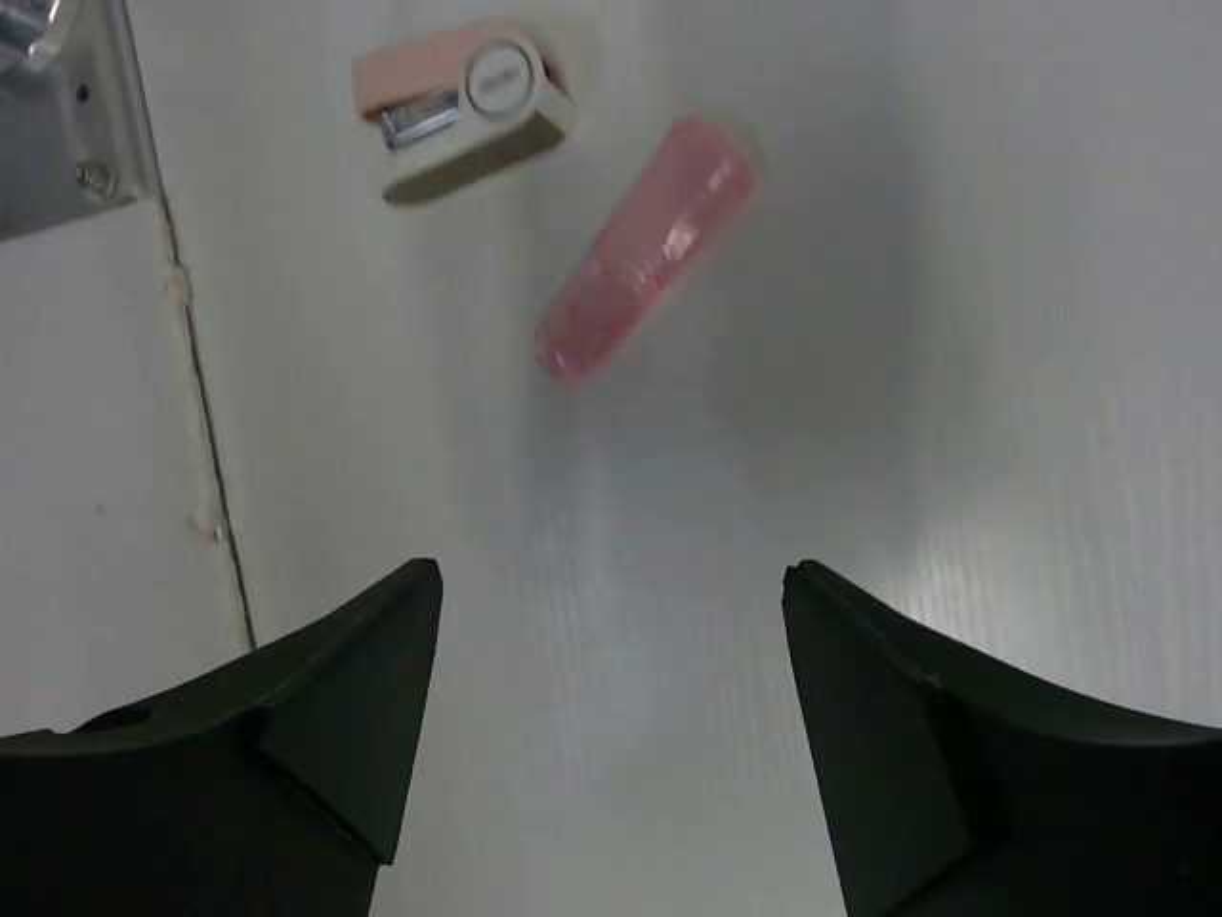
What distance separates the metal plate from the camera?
276 mm
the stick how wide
27 mm
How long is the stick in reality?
87 mm
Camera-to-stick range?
224 mm
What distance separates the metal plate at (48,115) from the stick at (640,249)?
234 mm
